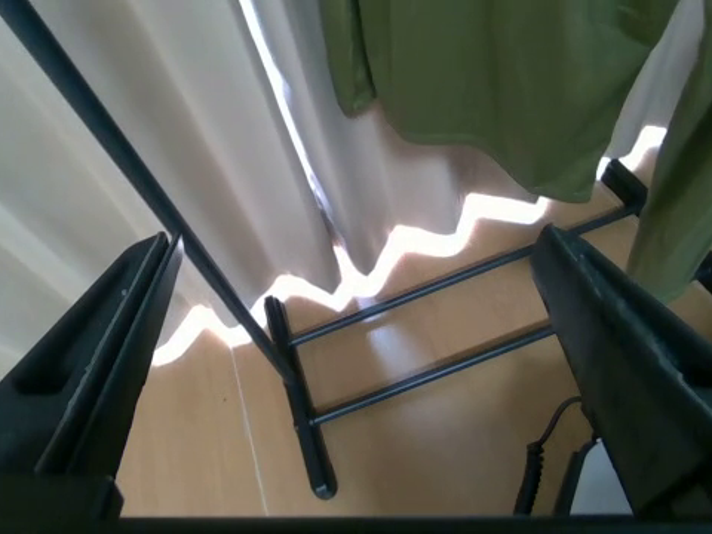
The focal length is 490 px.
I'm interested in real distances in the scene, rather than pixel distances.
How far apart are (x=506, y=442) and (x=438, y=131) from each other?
1.603 ft

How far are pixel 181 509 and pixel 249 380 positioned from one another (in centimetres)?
24.2

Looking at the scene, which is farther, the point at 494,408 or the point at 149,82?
the point at 494,408

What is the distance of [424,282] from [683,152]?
0.572 metres

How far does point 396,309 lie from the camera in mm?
926

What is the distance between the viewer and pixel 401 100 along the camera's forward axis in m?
0.559

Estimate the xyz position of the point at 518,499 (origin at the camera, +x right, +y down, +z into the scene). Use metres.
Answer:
(0.233, 0.336, 0.714)

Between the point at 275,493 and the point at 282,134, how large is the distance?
1.848 ft

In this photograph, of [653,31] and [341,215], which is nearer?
[653,31]

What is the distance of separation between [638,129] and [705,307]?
0.335 meters

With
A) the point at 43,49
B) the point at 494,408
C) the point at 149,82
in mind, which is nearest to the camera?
the point at 43,49

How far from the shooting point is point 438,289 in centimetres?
93.0

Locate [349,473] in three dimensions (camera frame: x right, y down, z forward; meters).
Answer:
(-0.013, 0.332, 0.773)

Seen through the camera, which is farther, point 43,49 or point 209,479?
point 209,479

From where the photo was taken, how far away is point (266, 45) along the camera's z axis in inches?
21.40

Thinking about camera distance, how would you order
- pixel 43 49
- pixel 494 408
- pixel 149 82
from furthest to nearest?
pixel 494 408
pixel 149 82
pixel 43 49

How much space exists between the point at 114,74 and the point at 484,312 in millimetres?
692

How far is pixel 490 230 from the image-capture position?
978 millimetres

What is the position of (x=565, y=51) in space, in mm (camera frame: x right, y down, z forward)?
(161, -167, 385)

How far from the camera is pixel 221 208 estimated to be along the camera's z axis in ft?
2.497

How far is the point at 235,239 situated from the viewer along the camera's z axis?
2.688ft

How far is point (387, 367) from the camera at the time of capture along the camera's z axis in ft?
2.838

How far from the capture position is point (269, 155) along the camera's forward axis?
670 millimetres
